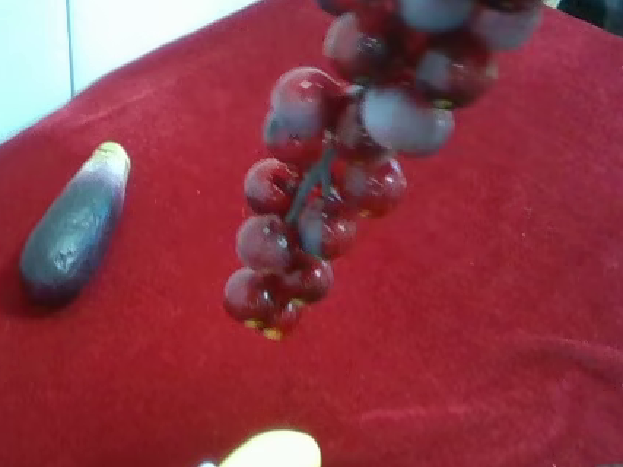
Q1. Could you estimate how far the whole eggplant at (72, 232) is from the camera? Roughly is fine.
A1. 0.53 meters

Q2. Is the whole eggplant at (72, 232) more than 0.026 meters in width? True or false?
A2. true

